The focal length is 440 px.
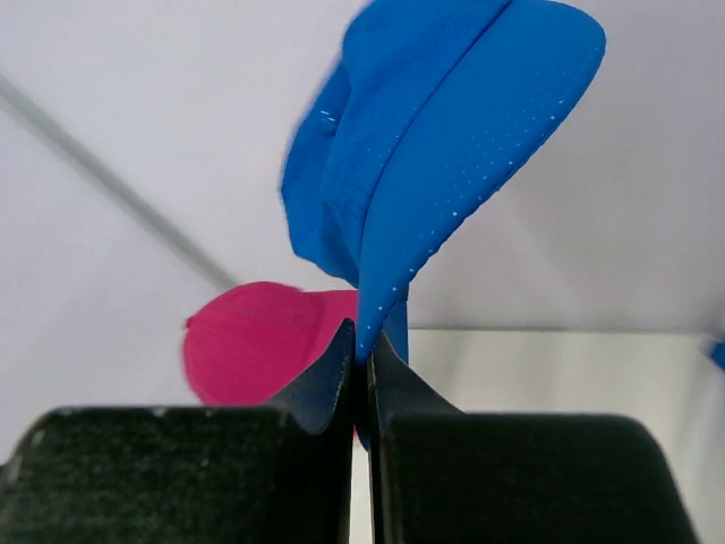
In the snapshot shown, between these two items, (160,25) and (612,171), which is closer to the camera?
(612,171)

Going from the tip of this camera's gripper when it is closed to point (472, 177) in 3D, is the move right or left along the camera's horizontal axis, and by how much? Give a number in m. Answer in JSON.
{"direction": "right", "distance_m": 0.025}

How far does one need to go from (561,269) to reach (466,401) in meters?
0.278

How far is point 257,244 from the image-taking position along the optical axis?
0.927 metres

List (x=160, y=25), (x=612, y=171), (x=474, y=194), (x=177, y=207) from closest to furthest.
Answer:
1. (x=474, y=194)
2. (x=612, y=171)
3. (x=160, y=25)
4. (x=177, y=207)

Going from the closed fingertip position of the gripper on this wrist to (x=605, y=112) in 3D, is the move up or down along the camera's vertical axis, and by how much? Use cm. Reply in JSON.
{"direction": "up", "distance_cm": 18.2}

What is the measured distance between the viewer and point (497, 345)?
31.37 inches

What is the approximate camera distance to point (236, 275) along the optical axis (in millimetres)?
1086

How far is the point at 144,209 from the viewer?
93.1 centimetres

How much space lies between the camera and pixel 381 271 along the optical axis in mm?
112

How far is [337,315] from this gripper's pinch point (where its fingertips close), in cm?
29.1

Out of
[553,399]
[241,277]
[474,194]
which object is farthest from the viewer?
[241,277]

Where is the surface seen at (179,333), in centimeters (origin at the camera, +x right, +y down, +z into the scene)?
(-41.4, 12.9, 97.2)

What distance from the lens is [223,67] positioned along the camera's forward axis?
0.587 metres

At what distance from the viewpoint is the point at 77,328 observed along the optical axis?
0.820 metres

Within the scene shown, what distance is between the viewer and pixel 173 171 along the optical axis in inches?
32.53

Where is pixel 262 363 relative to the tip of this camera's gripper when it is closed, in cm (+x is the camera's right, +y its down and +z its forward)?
(-10.0, 6.7, 27.5)

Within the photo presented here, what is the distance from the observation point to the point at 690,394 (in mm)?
582

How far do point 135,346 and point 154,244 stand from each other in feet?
0.710

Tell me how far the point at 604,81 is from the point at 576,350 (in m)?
0.434

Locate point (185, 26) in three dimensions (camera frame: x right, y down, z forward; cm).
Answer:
(-23.1, -31.5, 55.6)

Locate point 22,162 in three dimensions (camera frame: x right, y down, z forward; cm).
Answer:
(-60.4, -19.7, 76.5)

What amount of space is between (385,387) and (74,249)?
0.922 m

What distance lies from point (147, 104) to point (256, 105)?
21.6cm

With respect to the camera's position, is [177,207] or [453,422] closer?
[453,422]

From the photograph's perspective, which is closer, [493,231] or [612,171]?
[612,171]

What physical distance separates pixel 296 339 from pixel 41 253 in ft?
2.069
